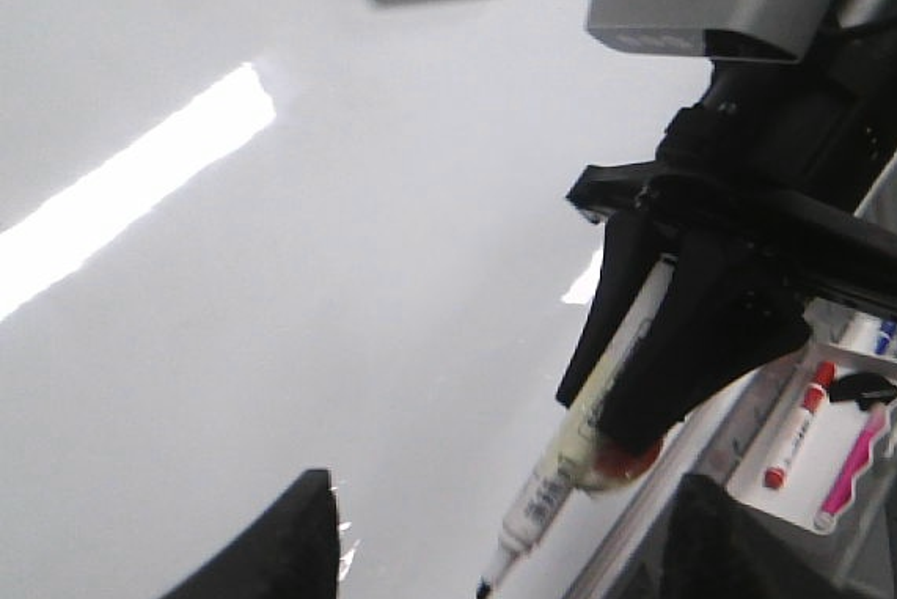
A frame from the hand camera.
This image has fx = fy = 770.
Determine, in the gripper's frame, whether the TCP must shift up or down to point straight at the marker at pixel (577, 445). down
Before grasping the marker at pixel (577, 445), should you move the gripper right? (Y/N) Y
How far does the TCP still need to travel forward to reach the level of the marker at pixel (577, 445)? 4.4 in
